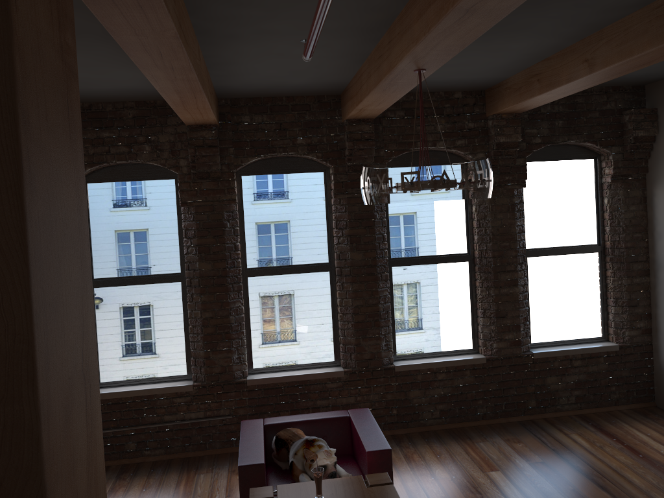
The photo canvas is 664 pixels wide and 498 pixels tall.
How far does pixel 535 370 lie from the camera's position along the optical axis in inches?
234

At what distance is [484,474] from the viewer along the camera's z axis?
4.81m

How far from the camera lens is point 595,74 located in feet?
13.1

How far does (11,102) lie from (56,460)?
0.50m

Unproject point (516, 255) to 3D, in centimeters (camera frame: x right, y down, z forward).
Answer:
(189, 34, 589)

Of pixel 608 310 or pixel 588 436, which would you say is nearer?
pixel 588 436

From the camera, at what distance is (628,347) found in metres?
6.07

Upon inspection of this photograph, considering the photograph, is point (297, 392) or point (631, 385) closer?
point (297, 392)

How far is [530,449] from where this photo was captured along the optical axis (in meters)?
5.25

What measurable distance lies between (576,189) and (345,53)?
340 centimetres

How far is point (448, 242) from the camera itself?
6.00 m

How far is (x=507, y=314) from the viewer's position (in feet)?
19.3

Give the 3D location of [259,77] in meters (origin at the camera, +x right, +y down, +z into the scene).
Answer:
(-0.59, -1.18, 4.66)

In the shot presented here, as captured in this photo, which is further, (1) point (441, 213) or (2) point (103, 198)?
(1) point (441, 213)

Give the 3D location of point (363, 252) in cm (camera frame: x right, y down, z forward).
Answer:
(31, 30, 568)

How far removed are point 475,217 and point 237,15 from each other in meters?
3.56

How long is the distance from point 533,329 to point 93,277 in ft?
14.8

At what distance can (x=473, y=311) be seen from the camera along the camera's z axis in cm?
601

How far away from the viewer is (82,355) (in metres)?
0.96

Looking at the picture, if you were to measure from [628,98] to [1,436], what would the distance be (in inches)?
255

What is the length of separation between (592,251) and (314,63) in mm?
3797
